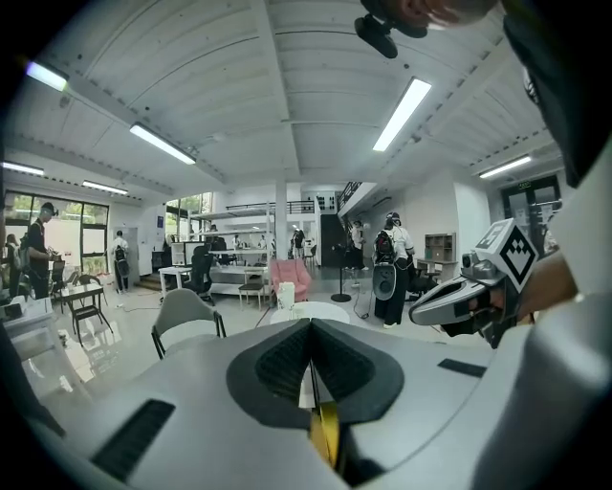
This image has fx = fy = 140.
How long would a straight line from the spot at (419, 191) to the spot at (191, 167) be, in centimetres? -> About 562.0 centimetres apart.
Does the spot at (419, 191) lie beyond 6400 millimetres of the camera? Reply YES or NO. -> NO
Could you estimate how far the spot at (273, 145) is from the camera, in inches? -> Looks like 87.4 inches.
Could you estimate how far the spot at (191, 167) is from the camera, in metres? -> 2.400 metres.
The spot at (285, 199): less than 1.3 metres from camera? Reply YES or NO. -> NO
